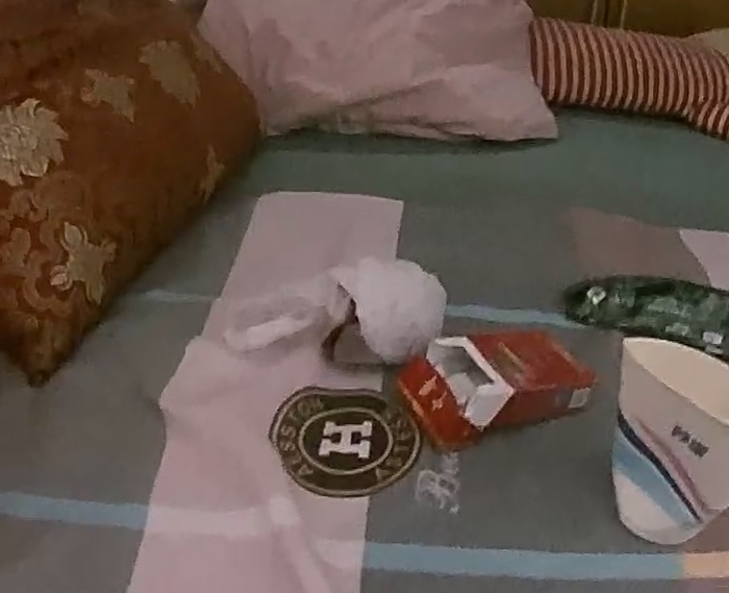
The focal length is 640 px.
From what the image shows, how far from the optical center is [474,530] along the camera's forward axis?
0.927 feet

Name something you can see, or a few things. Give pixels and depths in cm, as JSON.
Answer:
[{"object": "tipped white paper cup", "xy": [696, 451], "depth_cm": 24.6}, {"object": "dark green wrapper", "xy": [664, 311], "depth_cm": 41.4}, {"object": "crumpled white tissue", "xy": [394, 300], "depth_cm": 35.8}, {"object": "pink pillow", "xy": [383, 34], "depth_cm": 80.1}, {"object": "striped plush toy", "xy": [654, 81], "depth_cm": 94.1}, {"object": "opened red carton", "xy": [498, 389], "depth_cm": 32.6}]

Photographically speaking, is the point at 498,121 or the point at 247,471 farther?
the point at 498,121

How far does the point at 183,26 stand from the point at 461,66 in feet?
1.223

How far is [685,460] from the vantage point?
0.252 meters

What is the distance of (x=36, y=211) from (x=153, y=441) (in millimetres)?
180

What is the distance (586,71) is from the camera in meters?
0.939

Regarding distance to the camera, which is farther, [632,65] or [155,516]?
[632,65]

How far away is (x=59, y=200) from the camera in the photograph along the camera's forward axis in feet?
1.300

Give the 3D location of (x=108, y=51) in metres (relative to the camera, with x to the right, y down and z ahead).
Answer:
(-0.210, -0.209, 0.473)

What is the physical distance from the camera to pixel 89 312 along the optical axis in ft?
1.350

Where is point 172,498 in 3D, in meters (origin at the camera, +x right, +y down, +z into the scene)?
(-0.098, 0.097, 0.298)

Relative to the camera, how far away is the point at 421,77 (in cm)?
77.4

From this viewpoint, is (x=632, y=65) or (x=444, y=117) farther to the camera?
(x=632, y=65)

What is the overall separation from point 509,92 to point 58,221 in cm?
60.8

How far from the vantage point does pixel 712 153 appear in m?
0.841

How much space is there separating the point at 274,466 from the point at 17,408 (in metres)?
0.181

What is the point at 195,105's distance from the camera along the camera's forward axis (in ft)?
1.776
